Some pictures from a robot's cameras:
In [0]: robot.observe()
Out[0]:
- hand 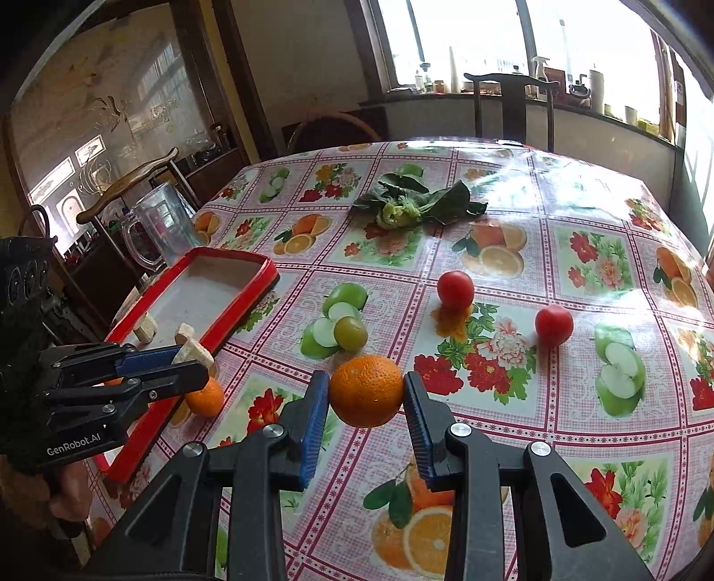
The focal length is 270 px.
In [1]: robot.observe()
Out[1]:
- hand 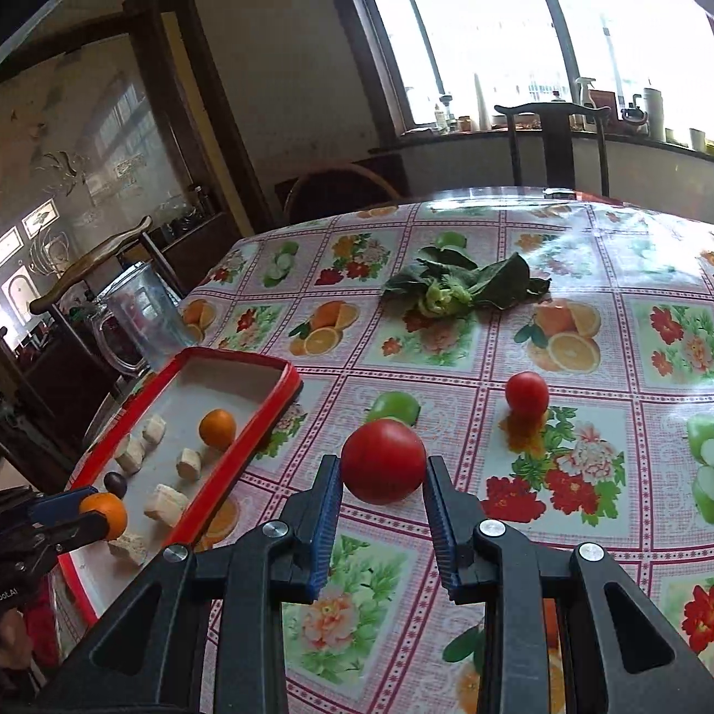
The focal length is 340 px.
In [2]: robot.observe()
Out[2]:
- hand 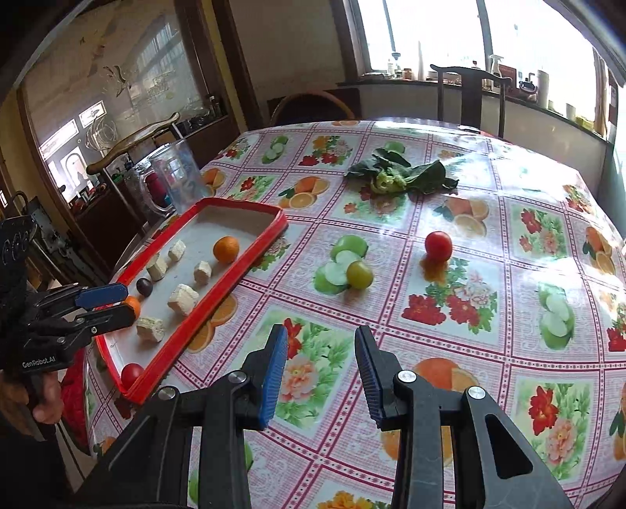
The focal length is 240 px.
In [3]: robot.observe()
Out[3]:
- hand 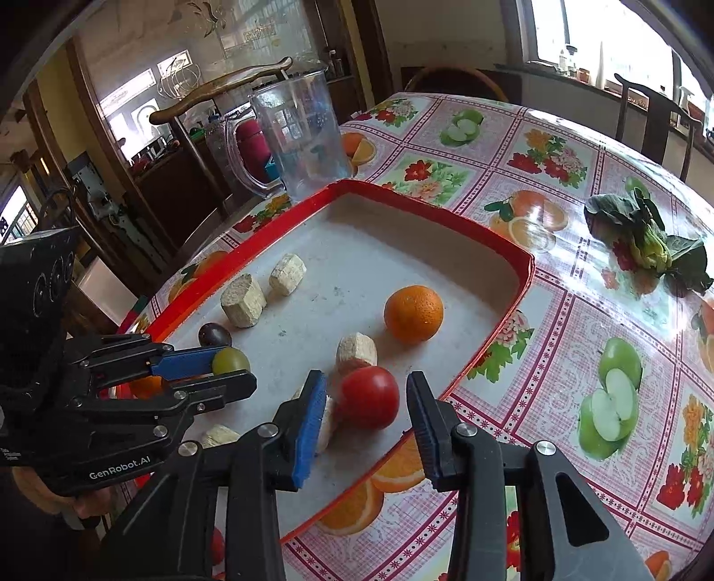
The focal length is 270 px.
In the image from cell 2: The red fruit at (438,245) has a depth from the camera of two hundred twenty-five millimetres.
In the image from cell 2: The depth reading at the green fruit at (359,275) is two hundred twenty-three millimetres.
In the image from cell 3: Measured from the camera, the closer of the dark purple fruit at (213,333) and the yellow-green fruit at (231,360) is the yellow-green fruit.
